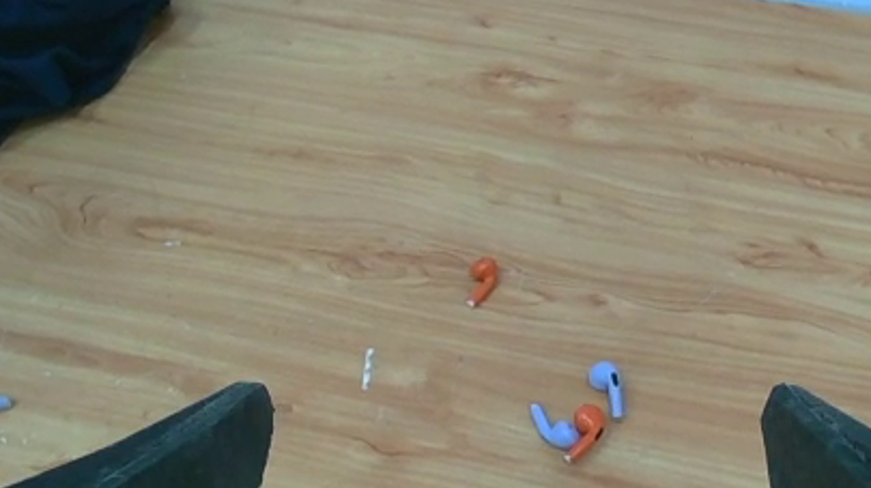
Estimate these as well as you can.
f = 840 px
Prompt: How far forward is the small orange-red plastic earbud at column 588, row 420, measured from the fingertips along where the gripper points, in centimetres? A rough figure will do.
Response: About 15 cm.

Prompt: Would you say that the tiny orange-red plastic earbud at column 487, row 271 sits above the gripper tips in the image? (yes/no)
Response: Yes.

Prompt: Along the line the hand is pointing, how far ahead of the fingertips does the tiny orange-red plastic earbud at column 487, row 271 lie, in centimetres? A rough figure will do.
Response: About 25 cm.

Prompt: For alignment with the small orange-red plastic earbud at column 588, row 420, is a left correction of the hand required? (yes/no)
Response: No.

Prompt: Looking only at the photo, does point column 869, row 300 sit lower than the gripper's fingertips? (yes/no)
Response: No.

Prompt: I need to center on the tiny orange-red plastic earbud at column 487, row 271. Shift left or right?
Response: Left.

